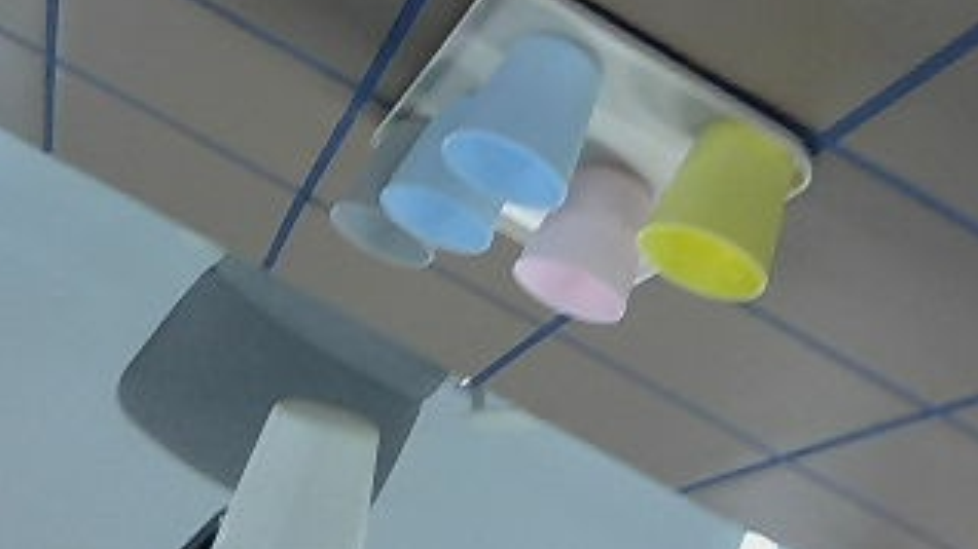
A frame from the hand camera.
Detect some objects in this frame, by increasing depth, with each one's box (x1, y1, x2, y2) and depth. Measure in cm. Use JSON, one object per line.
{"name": "yellow plastic cup", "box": [639, 120, 796, 302], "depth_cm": 77.9}
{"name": "light blue plastic cup", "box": [441, 34, 602, 210], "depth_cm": 79.1}
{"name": "light blue plastic cup", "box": [379, 99, 503, 256], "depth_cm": 89.7}
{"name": "pink plastic cup", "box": [512, 163, 654, 324], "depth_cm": 90.1}

